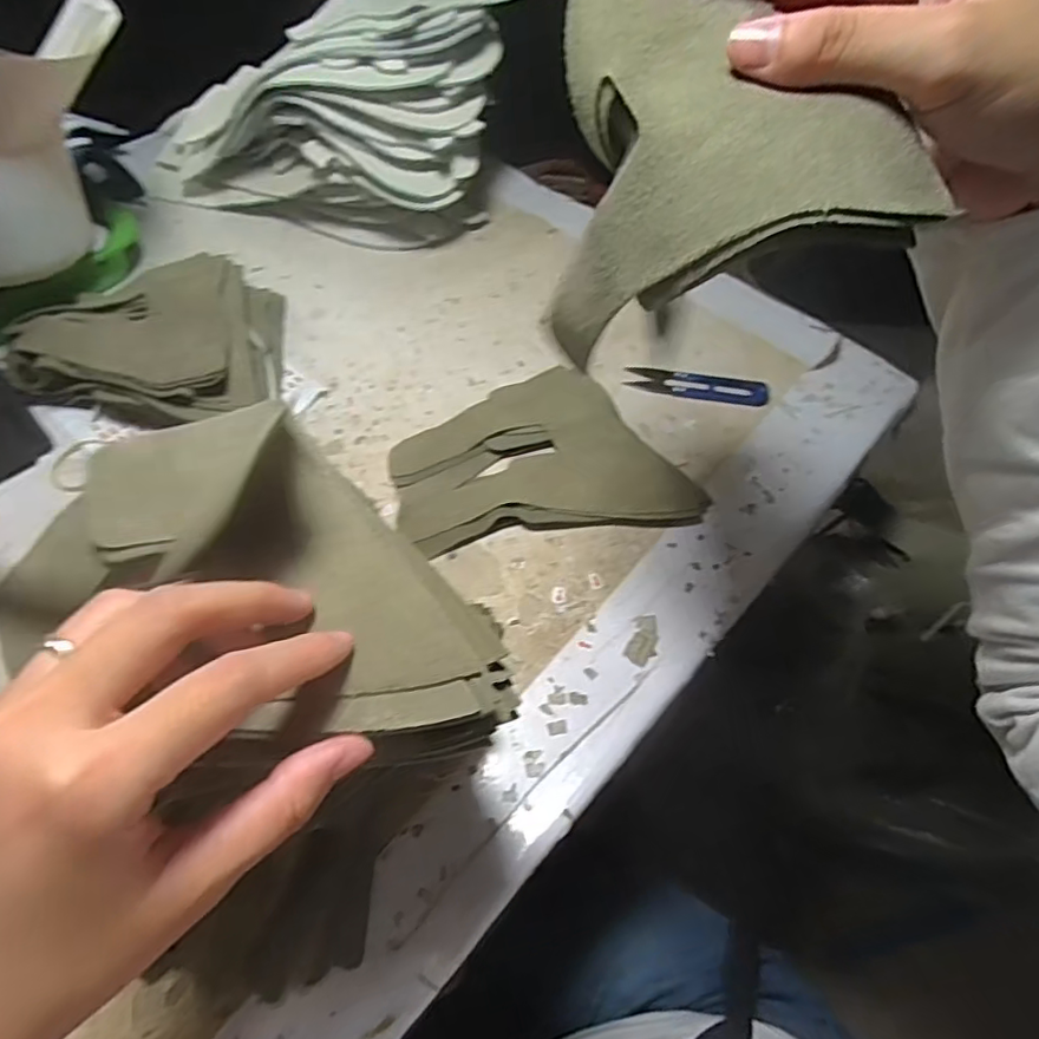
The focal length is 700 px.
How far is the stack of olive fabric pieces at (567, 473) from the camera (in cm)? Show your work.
Opposite edges: (396, 525), (701, 487)
Actual size ≈ 20.8 cm
Apparent size = √((701 − 396)² + (525 − 487)²) = 307 px
Depth = focal length × actual size / apparent size = 700 × 20.8 / 307 = 47.4 cm
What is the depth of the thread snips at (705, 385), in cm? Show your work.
Opposite edges: (626, 381), (770, 399)
Actual size ≈ 10.8 cm
Apparent size = √((770 − 626)² + (399 − 381)²) = 145 px
Depth = focal length × actual size / apparent size = 700 × 10.8 / 145 = 52.1 cm
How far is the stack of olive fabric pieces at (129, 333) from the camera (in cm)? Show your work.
Opposite edges: (7, 376), (284, 301)
Actual size ≈ 20.9 cm
Apparent size = √((284 − 7)² + (376 − 301)²) = 287 px
Depth = focal length × actual size / apparent size = 700 × 20.9 / 287 = 51.0 cm
